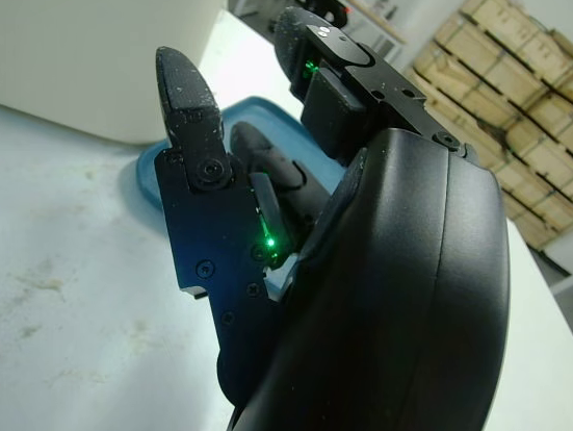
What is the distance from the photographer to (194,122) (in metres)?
0.08

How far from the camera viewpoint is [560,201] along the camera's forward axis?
2.71m

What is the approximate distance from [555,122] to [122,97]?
3347 mm

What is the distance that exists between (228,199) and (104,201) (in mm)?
141

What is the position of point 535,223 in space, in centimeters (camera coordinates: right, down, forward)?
(229.4, 7.1, 286.9)

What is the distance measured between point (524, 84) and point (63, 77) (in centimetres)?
337.7

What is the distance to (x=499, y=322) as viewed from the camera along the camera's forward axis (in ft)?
0.20

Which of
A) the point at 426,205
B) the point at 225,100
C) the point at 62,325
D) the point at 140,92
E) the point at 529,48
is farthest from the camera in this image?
the point at 529,48

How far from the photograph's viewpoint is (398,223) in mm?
64

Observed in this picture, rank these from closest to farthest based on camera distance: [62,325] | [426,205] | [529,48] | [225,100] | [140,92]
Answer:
[426,205]
[62,325]
[140,92]
[225,100]
[529,48]

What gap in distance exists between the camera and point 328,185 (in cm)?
33.8

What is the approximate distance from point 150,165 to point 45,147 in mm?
59

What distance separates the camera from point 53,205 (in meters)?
0.17

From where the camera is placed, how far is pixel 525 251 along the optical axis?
1.964ft

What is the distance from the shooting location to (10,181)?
0.16 m

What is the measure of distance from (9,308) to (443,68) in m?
3.18

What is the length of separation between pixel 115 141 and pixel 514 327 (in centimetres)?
47.0

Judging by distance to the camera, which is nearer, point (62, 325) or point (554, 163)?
point (62, 325)

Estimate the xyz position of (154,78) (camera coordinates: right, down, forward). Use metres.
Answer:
(-0.084, -0.087, 0.196)

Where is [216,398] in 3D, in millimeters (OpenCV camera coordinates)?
(-35, 91, 159)

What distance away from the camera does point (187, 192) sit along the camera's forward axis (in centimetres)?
8.0

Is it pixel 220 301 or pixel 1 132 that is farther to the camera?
pixel 1 132
